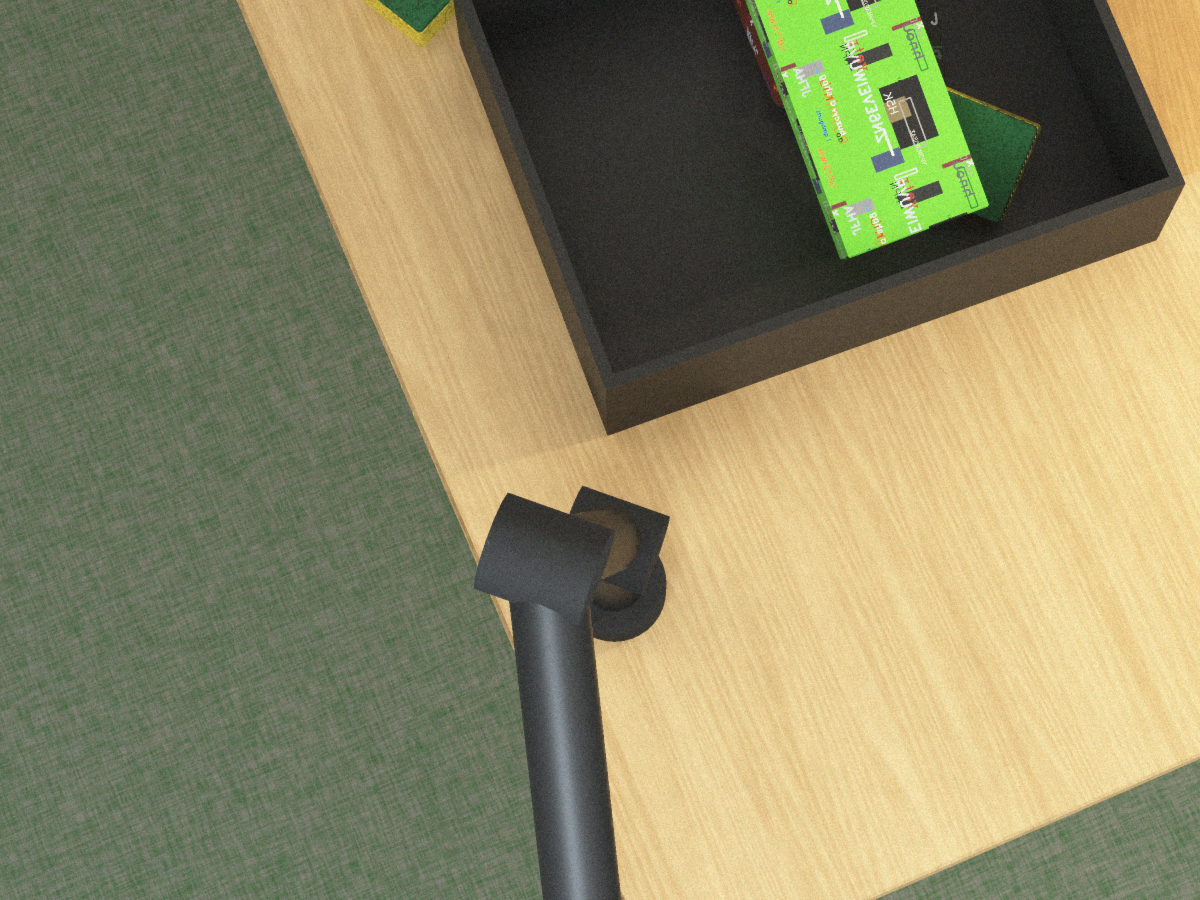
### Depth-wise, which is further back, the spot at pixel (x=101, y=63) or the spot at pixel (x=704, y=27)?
the spot at pixel (x=101, y=63)

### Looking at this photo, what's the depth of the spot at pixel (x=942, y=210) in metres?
2.09 m

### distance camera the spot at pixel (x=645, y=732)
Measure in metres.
2.11 m

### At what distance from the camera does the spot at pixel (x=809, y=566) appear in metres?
2.14 m

